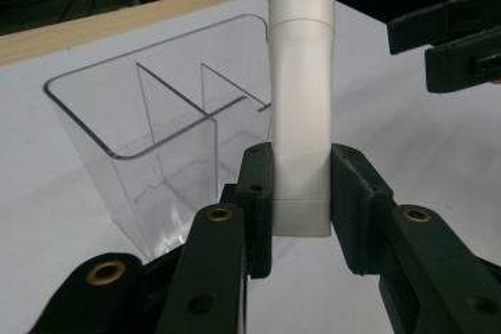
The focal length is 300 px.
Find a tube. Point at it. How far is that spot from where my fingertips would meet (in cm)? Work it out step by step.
Where the fingertips would meet: pixel (306, 172), depth ≈ 11.2 cm
Tube: pixel (301, 139), depth ≈ 9.1 cm
Ahead = object depth - fingertip depth = 9.1 - 11.2 = -2.1 cm
Right of the fingertips ≈ -0.3 cm
Down from the fingertips ≈ -1.0 cm
Distance = sqrt(ahead^2 + right^2 + down^2) = sqrt((-2.1)^2 + (-0.3)^2 + (-1.0)^2) = 2.3 cm
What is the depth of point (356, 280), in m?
0.196
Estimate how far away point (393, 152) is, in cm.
28.2
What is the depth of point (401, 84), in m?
0.364
